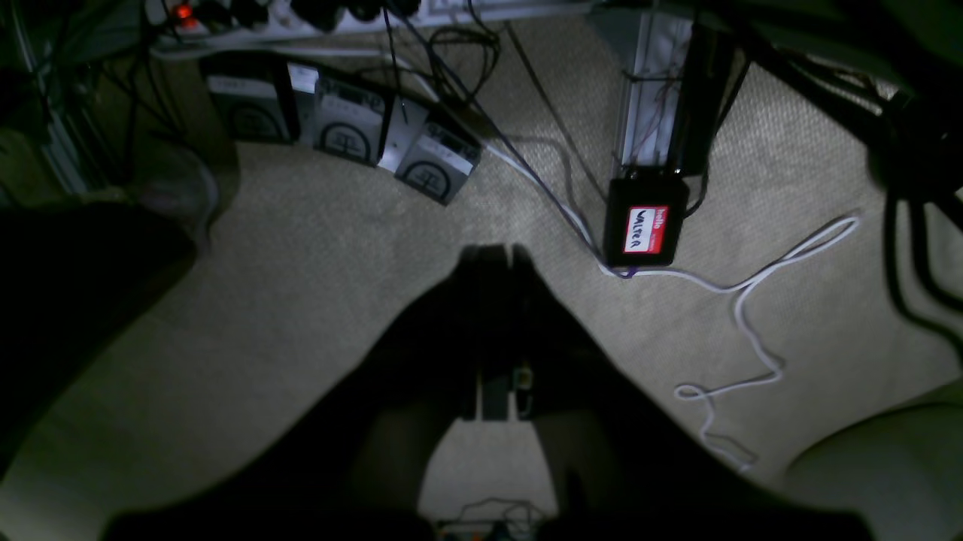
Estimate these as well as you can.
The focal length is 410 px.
(1) In this image, is the red name label narrower than 8 cm? Reply YES or NO.
Solution: YES.
(2) Find the depth of the red name label. Measure in centimeters. Round it. Just the number.
Solution: 59
